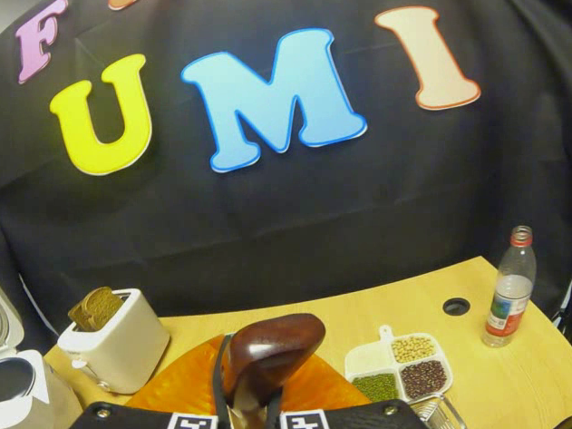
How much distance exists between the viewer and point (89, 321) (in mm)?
394

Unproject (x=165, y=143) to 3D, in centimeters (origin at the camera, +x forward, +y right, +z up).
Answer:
(61.3, -27.6, 18.8)

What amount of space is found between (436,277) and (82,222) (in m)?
0.922

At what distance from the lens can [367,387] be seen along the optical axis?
357 mm

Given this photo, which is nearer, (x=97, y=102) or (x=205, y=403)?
(x=205, y=403)

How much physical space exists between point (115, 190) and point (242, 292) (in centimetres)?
44.1

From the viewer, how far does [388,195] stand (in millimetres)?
623

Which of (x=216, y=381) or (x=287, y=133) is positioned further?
(x=287, y=133)

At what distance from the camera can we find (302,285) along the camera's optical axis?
27.41 inches

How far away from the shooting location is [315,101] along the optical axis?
580 mm

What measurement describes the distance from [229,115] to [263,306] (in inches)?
21.13

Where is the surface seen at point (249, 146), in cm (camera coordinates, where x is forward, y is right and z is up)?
(61.4, -7.6, 16.8)

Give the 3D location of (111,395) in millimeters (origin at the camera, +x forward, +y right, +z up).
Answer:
(383, -320, -410)

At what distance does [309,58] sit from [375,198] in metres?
0.379

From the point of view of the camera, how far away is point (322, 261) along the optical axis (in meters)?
0.676

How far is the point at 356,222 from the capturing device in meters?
0.644

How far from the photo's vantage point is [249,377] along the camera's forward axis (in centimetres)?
6.8

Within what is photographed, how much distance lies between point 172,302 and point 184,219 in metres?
0.283

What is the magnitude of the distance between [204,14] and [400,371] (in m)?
0.919

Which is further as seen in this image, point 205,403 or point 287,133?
point 287,133

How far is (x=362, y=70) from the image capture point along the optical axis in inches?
21.76
